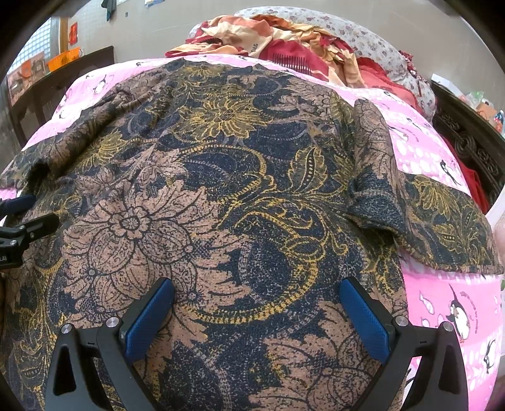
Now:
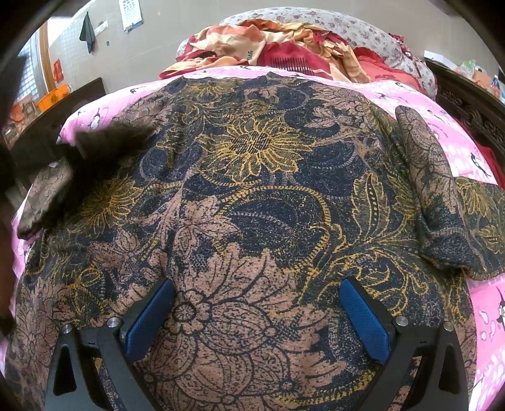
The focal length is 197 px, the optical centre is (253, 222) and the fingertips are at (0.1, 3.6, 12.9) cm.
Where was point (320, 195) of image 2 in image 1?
[261, 155]
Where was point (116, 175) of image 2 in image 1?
[110, 132]
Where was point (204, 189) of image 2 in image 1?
[172, 144]
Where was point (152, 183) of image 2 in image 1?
[135, 138]
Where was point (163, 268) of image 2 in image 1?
[124, 191]
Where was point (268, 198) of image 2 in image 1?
[217, 153]
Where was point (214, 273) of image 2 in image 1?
[159, 199]
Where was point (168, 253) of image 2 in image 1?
[132, 182]
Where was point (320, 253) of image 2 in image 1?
[248, 192]
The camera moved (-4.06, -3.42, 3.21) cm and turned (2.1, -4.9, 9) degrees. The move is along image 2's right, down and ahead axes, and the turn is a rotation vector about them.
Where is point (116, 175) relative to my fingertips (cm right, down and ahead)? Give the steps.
In image 1: (110, 132)
Lens distortion: too large to triangulate
Depth ~ 16.8 cm
Right of the camera ~ -14.6 cm
Down from the camera ~ -5.0 cm
Offset = (right, down, depth) - fingertips = (-14.6, -5.0, 16.8) - (0.1, 3.6, 12.9) = (-14.7, -8.6, 3.9) cm
Would closing now pinch that exact spot? no
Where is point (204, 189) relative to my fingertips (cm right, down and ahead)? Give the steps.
In image 1: (172, 144)
Lens distortion: too large to triangulate
Depth ~ 14.9 cm
Right of the camera = (x - centre x) * depth / focal length = (204 - 253) * 14.9 / 197 = -3.7 cm
Down from the camera = (y - centre y) * depth / focal length = (189 - 222) * 14.9 / 197 = -2.5 cm
Offset = (right, down, depth) - fingertips = (-3.7, -2.5, 14.9) - (0.1, 3.6, 12.9) = (-3.8, -6.1, 2.0) cm
Would closing now pinch that exact spot? no
